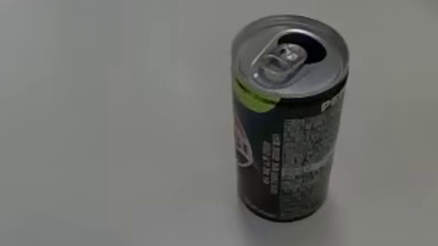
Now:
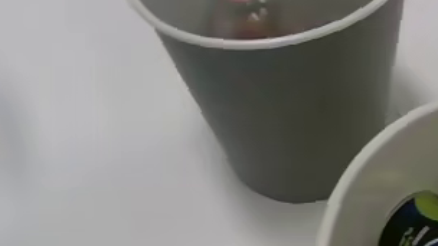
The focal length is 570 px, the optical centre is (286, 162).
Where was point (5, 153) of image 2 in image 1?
out of view
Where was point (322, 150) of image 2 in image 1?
out of view
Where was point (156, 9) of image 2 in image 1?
out of view
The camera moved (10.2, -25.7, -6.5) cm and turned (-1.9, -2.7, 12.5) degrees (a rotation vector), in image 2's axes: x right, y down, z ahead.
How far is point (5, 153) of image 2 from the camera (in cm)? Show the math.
Match in image 1: out of view, so can't triangulate
Estimated depth ≈ 60.9 cm
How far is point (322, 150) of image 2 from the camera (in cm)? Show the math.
Match in image 1: out of view, so can't triangulate
Estimated depth ≈ 45.5 cm
